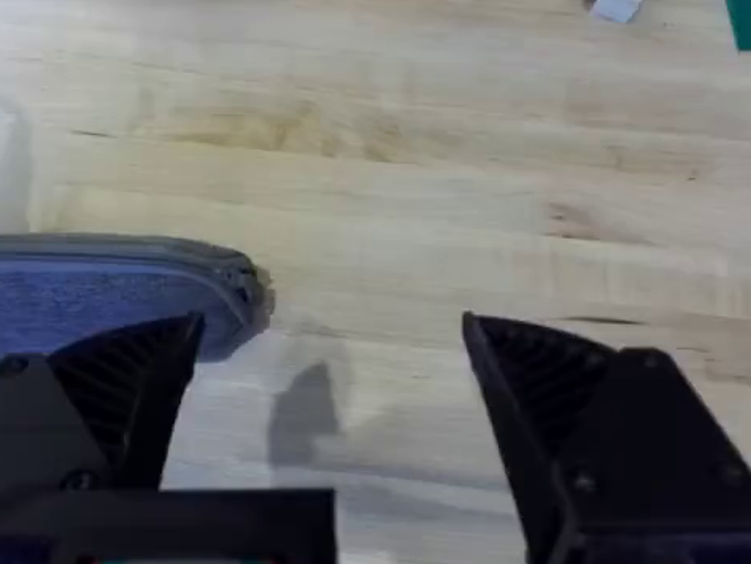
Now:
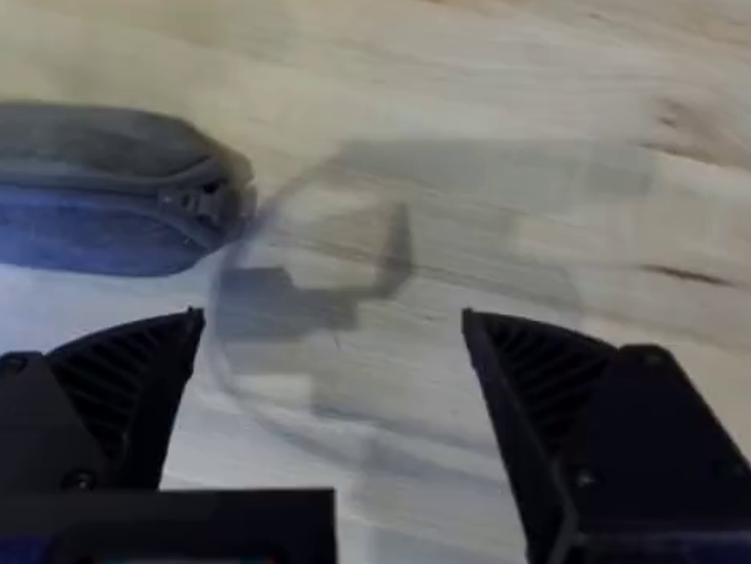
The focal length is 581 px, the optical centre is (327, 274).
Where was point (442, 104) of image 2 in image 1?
[399, 223]
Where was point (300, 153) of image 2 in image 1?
[304, 266]
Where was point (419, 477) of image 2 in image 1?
[432, 520]
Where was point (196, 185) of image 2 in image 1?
[235, 267]
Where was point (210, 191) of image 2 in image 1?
[245, 273]
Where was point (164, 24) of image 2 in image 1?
[204, 194]
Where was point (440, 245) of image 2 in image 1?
[415, 320]
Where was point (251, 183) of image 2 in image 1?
[271, 286]
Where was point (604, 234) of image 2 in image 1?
[534, 298]
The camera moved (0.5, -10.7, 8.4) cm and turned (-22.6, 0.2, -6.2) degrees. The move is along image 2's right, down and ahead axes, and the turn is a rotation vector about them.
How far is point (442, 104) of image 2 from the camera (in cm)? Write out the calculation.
Same point in image 1: (399, 223)
Lens distortion: small
Corrected for the turn = (399, 223) rotated by (22.6, -0.2, 6.2) degrees = (425, -20)
Parallax in y = -20 - 104 = -124 px
Pixels from centre = -20 - 274 = -294 px
Depth = (focal length · move down - pixels from centre · move ahead) / parallax = (581 · (-10.7) - (-294) · 8.4) / (-124) = (-6216.7 - (-2469.6)) / (-124) = -3747.1 / (-124) = 30.2 cm
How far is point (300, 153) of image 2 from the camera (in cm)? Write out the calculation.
Same point in image 1: (304, 266)
Lens distortion: small
Corrected for the turn = (304, 266) rotated by (22.6, -0.2, 6.2) degrees = (314, 20)
Parallax in y = 20 - 153 = -133 px
Pixels from centre = 20 - 274 = -254 px
Depth = (focal length · move down - pixels from centre · move ahead) / parallax = (581 · (-10.7) - (-254) · 8.4) / (-133) = (-6216.7 - (-2133.6)) / (-133) = -4083.1 / (-133) = 30.7 cm
